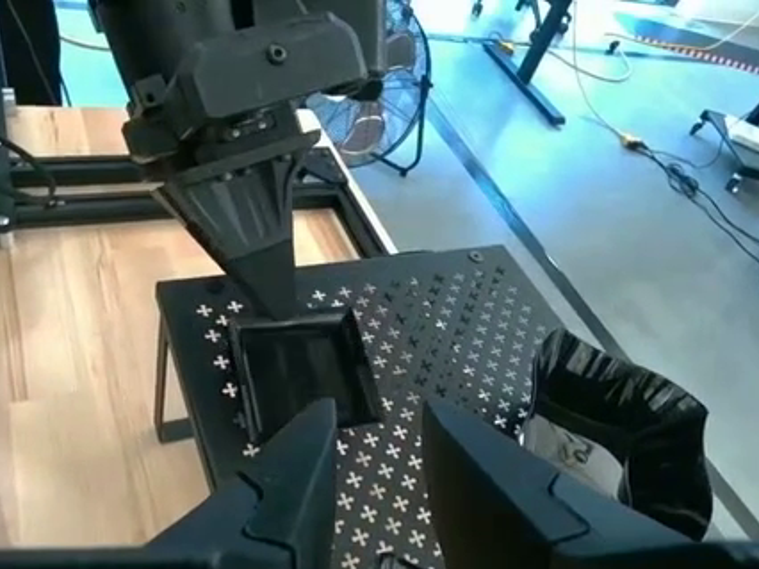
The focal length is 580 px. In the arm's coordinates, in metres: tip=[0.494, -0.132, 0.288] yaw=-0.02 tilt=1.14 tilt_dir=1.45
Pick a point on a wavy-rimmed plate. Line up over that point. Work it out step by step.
Wavy-rimmed plate: pixel (626, 437)
Spot straight below the gripper: below the image
Error right in the image ≈ 0.162 m
Error up in the image ≈ 0.093 m
Image right, in the arm's axes = (cos(yaw), sin(yaw)) = (cos(-0.02), sin(-0.02)) = (1.000, -0.020)
Image up, in the arm's axes = (-sin(yaw), cos(yaw)) = (0.020, 1.000)
Move = error right · image right + error up · image up = 0.162 · (1.000, -0.020) + 0.093 · (0.020, 1.000) = (0.164, 0.090) m
Target = tip + move = (0.494, -0.132) + (0.164, 0.090) = (0.658, -0.042) m
Length of the move = √(0.164² + 0.090²) = 0.187 m
Lined up to begin with (within 0.02 m)? 0.187 ≥ 0.02, so no
